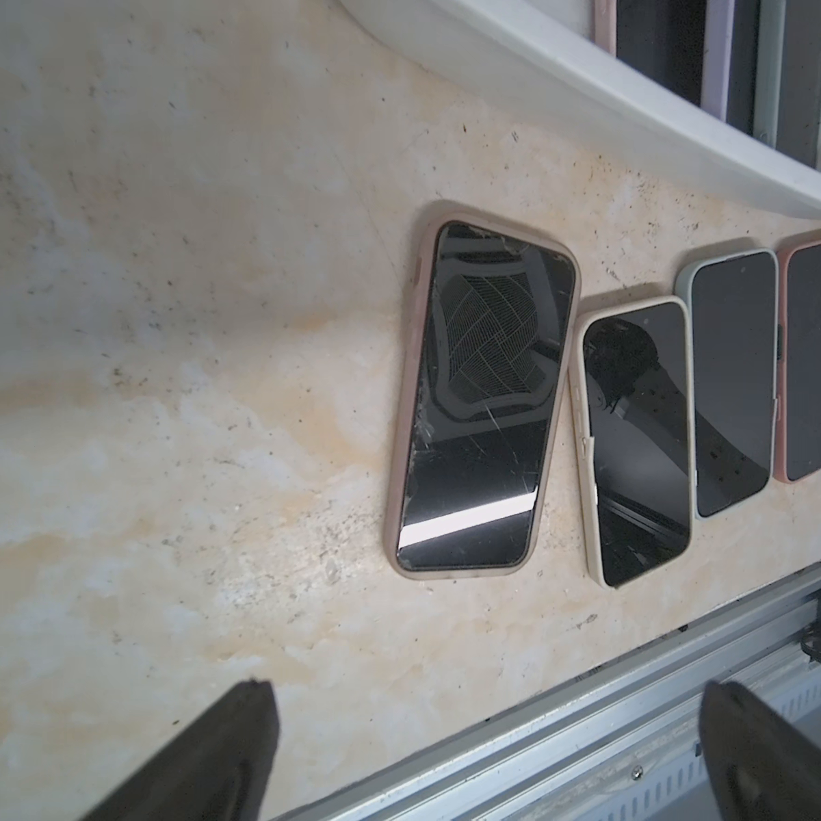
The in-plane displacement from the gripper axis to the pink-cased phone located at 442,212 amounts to 0.012 meters left and 0.078 meters up.
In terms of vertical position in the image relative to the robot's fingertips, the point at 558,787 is further down.
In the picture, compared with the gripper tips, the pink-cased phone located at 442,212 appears higher.
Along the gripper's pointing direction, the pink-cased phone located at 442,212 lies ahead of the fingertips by 0.151 meters.
